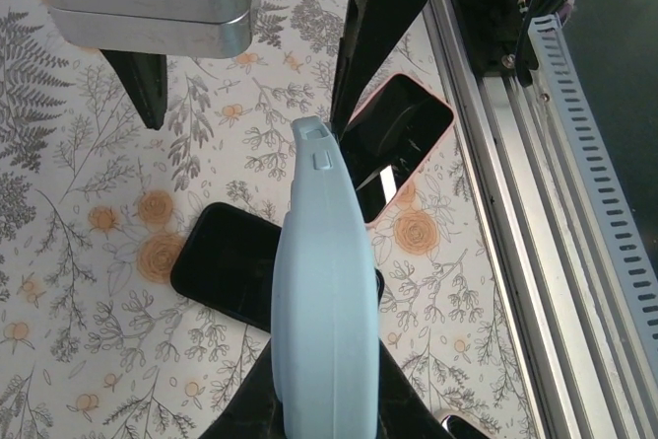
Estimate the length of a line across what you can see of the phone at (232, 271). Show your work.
Real size: about 7.5 cm
Edge pixels: (216, 309), (256, 216)
Apparent size = sqrt((256 - 216)^2 + (309 - 216)^2) = 101 px
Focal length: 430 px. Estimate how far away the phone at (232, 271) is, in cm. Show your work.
Distance = focal length * real size / apparent size = 430 * 7.5 / 101 = 31.9 cm
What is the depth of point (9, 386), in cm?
27.7
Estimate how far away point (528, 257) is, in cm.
36.7
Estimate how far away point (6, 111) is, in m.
0.340
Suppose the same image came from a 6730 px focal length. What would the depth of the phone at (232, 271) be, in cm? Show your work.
Distance = focal length * real size / apparent size = 6730 * 7.5 / 101 = 499.8 cm
